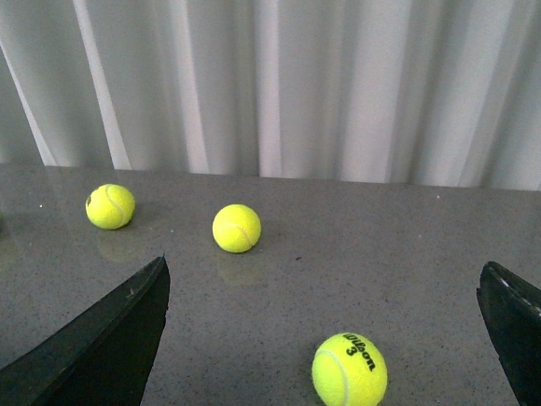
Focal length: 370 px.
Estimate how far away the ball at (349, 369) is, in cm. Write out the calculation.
Physical size: about 6.6 cm
Edge pixels: (312, 369), (386, 369)
Size in the image = 386 - 312 = 74 px
Depth = focal length * physical size / size in the image = 370 * 6.6 / 74 = 33.0 cm
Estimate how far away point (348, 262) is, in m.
0.521
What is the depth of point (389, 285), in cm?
48.5
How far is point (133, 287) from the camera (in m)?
0.084
